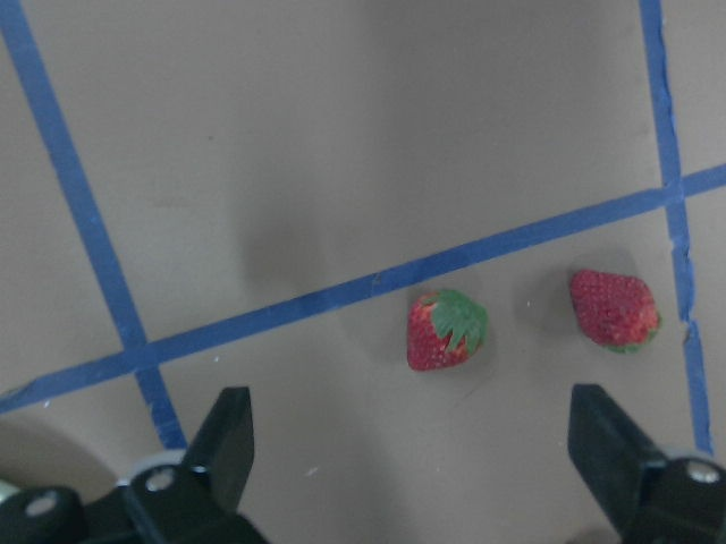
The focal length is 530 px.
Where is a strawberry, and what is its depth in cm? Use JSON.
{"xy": [447, 323], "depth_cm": 20.0}
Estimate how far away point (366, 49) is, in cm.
20.2
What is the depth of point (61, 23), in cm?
18.5
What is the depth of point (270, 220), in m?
0.209
